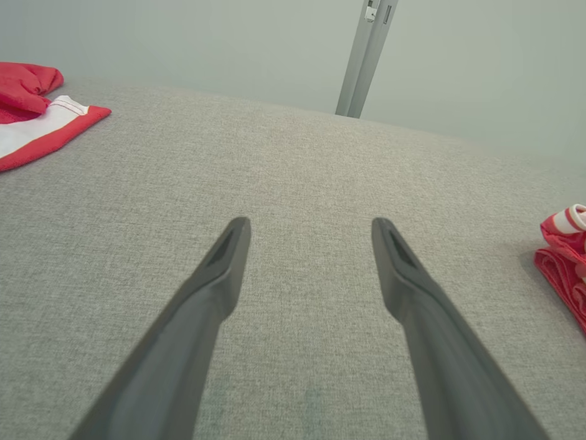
- How much more depth does pixel column 467, row 105 have than pixel column 263, row 318?
- 57.4 cm.
- How far does the camera sit from pixel column 306, row 396?
- 15.4 cm.
- Any idea how far pixel column 467, row 105 is from pixel column 231, row 275?
- 87.0 cm.
- depth from camera for pixel column 365, row 172
- 30.4 cm.
- Compute the depth of pixel column 51, row 106 in camera coordinates.
- 28.5 cm.
- How far is pixel column 553, row 375 from where the picture was taken?
- 18.1 cm.
